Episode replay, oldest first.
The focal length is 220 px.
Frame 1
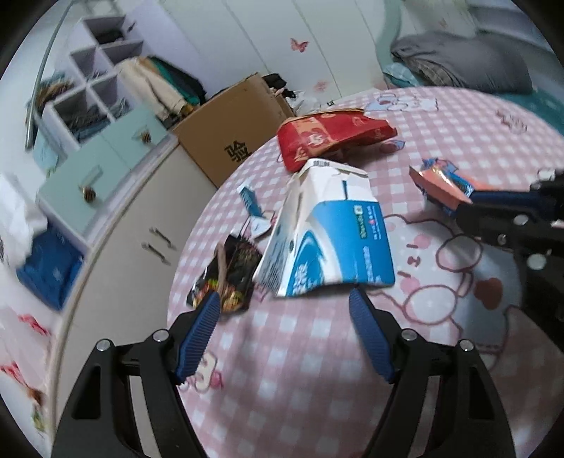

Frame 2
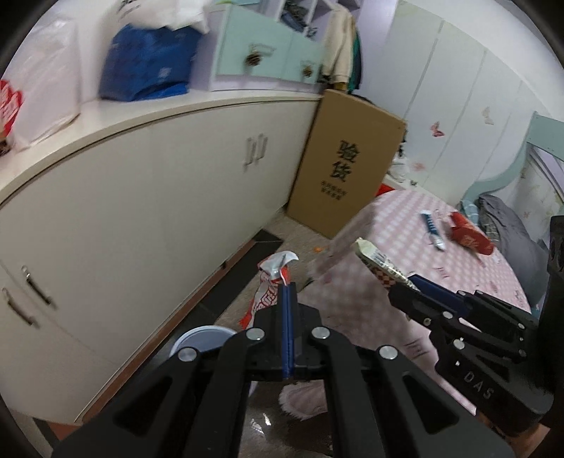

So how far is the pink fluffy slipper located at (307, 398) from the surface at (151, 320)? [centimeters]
57.6

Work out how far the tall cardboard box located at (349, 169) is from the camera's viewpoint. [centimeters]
106.0

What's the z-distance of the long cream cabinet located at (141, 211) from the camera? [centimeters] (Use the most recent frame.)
39.8

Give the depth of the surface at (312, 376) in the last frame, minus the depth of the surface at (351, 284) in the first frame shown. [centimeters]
-7.3

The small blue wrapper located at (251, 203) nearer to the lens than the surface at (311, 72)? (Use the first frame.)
Yes

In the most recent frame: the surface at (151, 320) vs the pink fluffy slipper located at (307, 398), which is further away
surface at (151, 320)

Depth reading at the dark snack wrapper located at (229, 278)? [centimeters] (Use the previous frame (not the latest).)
16.8

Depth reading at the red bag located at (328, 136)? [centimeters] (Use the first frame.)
19.7

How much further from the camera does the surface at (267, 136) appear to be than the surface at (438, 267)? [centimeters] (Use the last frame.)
45.4

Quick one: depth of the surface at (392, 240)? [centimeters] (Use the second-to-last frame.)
14.4

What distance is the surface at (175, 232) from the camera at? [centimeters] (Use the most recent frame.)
55.0

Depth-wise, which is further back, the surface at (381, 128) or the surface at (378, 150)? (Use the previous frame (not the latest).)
surface at (378, 150)

